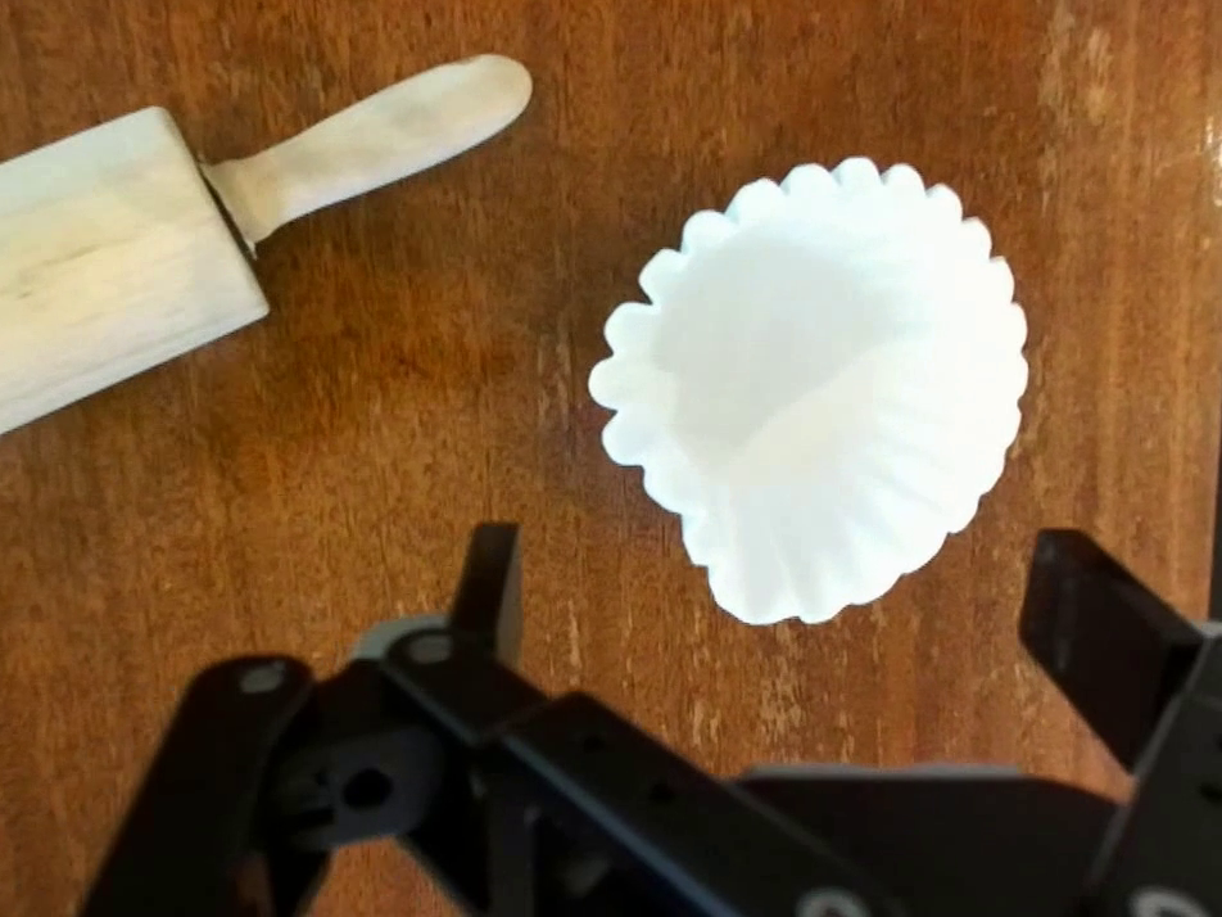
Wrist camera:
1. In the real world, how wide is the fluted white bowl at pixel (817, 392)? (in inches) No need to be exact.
5in
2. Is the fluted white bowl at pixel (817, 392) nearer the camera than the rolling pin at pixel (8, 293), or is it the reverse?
The rolling pin
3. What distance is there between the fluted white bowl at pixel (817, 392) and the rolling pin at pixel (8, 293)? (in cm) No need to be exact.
24cm
